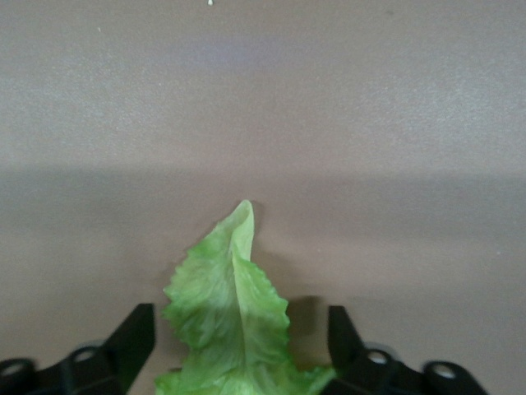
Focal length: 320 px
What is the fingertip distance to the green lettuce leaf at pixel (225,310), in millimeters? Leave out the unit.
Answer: 16
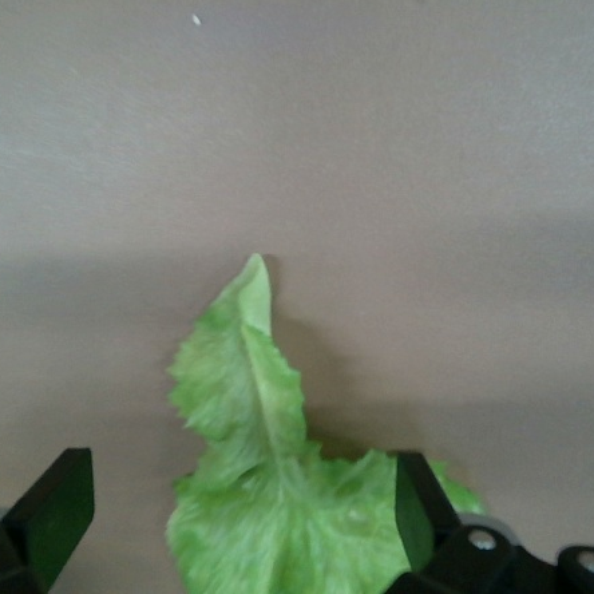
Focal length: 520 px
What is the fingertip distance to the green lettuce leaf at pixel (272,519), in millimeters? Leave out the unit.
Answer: 52
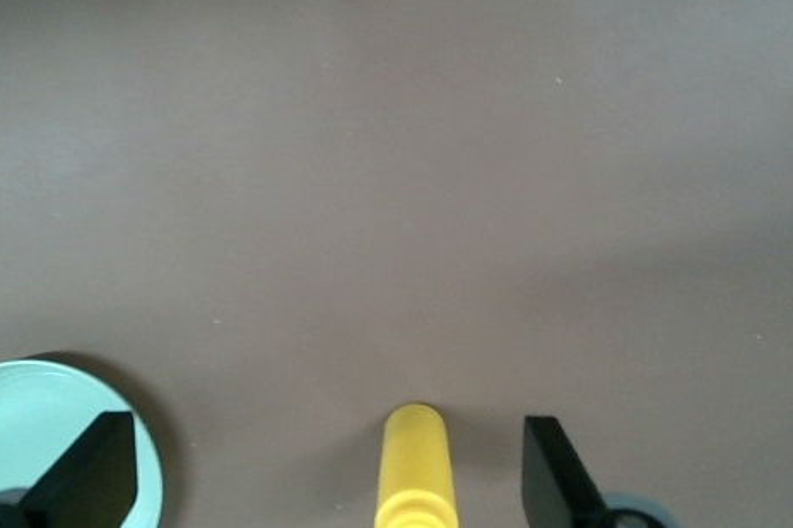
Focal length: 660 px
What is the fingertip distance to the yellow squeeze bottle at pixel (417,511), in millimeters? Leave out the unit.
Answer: 234
